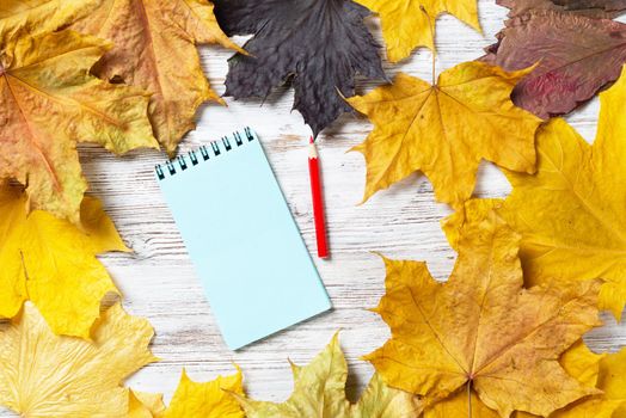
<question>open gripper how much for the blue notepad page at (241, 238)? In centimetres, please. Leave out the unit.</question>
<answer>7.7</answer>
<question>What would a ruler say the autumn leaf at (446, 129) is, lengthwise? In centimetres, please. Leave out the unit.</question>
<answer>13.1</answer>
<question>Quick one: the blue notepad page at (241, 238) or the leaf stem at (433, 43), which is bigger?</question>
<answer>blue notepad page</answer>
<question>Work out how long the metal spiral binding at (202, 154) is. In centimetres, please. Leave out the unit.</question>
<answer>7.5</answer>
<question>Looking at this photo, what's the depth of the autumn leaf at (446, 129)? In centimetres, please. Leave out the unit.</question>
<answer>72.4</answer>
